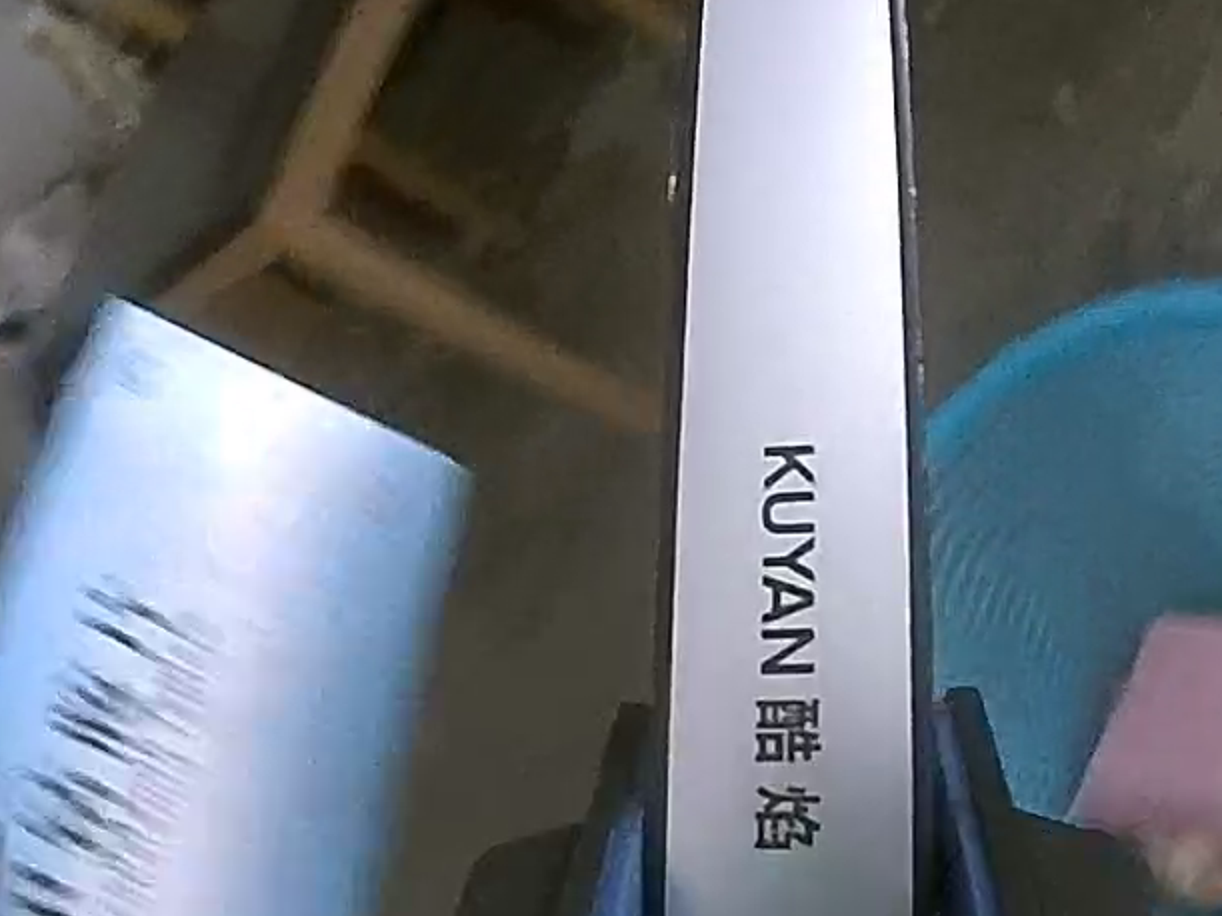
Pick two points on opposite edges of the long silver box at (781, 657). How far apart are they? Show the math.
Physical size: about 2.2 cm
Opposite edges: (666, 655), (922, 660)
Size in pixels = sqrt((922 - 666)^2 + (660 - 655)^2) = 256 px
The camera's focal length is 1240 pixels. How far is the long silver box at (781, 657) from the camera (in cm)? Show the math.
Depth = focal length * physical size / size in pixels = 1240 * 2.2 / 256 = 10.7 cm
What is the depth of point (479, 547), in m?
1.076
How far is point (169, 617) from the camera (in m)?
0.185
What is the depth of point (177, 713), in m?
0.180
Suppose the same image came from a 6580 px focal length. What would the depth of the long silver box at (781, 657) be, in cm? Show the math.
Depth = focal length * physical size / size in pixels = 6580 * 2.2 / 256 = 56.5 cm
